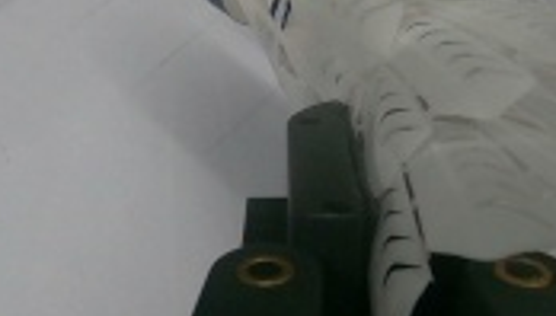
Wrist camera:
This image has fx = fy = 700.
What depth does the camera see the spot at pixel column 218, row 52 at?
18.8 centimeters
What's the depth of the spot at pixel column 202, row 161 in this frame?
17.2 centimeters
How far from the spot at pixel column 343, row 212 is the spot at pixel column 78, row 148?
11.1 centimeters
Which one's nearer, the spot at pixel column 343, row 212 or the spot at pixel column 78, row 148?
the spot at pixel column 343, row 212
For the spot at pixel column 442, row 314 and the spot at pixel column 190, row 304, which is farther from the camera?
the spot at pixel column 190, row 304
